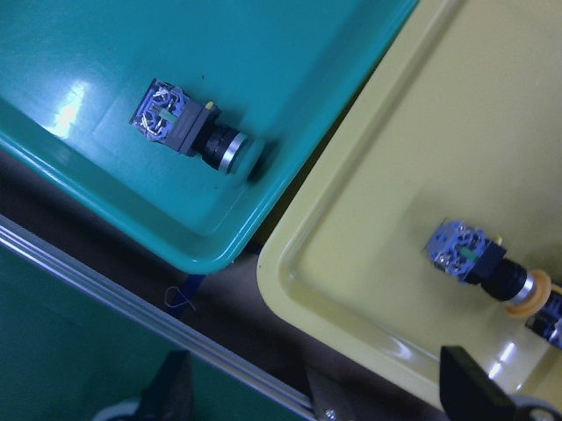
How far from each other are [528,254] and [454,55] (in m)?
0.15

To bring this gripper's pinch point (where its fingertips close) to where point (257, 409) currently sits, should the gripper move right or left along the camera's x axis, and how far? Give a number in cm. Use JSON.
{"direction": "left", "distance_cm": 2.6}

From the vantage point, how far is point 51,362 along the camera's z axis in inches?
8.66

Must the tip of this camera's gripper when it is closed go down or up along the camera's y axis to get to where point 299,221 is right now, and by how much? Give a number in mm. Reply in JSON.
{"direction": "up", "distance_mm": 51}

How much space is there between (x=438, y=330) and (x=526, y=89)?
18.4 centimetres

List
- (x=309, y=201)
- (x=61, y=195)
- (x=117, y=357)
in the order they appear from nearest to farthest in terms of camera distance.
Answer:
(x=117, y=357), (x=309, y=201), (x=61, y=195)

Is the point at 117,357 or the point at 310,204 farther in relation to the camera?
the point at 310,204

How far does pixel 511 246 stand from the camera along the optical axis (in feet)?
0.98

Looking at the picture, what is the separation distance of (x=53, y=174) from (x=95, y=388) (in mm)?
131

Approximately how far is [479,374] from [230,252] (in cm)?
17.3

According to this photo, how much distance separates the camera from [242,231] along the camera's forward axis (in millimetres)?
265

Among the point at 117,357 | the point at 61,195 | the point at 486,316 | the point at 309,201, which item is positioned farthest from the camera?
the point at 486,316

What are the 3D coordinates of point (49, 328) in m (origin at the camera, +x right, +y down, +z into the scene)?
(-0.125, 0.063, 0.218)

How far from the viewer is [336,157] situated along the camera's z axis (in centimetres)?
25.9

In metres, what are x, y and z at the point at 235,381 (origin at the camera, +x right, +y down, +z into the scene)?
(-0.026, 0.095, 0.228)

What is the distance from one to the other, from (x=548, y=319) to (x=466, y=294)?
0.06 metres

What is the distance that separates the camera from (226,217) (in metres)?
0.28

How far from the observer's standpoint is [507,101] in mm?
286

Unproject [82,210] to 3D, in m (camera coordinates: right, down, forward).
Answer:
(-0.138, 0.000, 0.282)

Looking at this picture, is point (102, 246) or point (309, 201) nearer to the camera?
point (309, 201)

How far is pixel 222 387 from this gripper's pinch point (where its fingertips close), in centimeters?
9.1

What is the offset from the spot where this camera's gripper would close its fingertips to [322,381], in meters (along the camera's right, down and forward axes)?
(0.016, 0.064, 0.128)

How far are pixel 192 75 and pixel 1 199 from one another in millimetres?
156

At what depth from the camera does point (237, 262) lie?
0.29 meters

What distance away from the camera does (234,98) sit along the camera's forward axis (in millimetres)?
279

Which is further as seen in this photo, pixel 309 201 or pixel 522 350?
pixel 522 350

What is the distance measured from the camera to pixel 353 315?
0.29m
